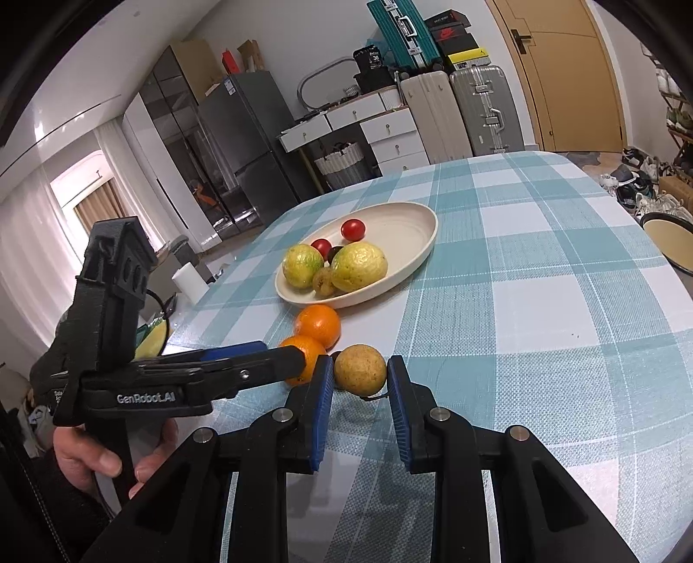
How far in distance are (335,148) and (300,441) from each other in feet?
7.546

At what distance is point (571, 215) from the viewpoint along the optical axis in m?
0.231

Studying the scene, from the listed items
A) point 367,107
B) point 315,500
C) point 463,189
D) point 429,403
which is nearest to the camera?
point 429,403

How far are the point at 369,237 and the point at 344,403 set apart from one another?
0.795ft

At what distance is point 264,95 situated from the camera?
5.785 ft

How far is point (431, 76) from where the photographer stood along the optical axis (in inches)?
47.56

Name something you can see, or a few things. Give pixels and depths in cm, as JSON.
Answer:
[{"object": "small tan round fruit", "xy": [360, 368], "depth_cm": 12.2}, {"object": "paper roll", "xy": [191, 281], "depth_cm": 70.9}]

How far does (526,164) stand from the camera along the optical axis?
0.383m

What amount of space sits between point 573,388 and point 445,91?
1.858 metres

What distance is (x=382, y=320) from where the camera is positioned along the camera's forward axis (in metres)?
0.241

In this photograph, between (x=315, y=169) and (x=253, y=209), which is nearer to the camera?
(x=315, y=169)

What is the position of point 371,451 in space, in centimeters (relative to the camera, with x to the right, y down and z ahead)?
(0.8, 9.7, 15.2)

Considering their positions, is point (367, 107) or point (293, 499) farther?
point (367, 107)

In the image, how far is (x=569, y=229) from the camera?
21.7cm

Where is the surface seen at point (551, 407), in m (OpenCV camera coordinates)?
(0.119, 0.066, 0.123)

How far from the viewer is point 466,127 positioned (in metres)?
1.406

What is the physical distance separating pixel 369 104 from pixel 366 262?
6.067ft

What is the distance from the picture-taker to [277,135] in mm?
1952
